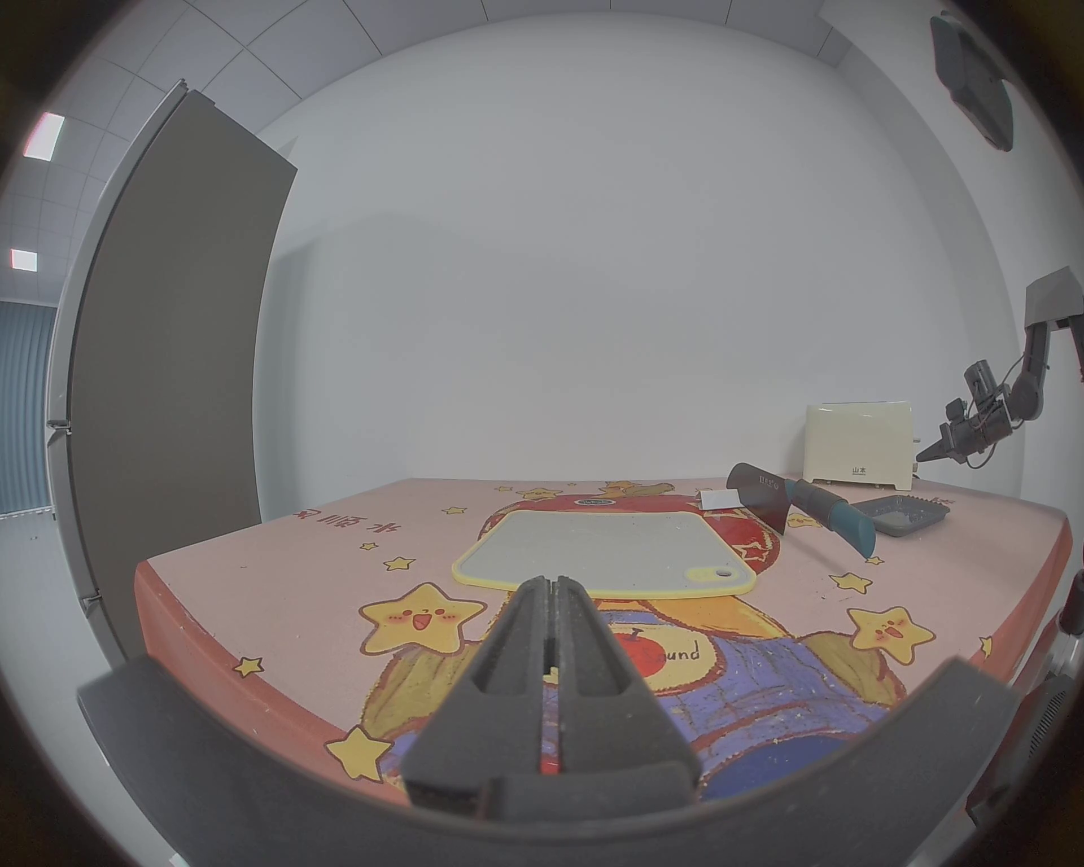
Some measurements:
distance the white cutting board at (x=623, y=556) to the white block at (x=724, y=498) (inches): 8.6
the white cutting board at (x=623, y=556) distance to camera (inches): 10.1
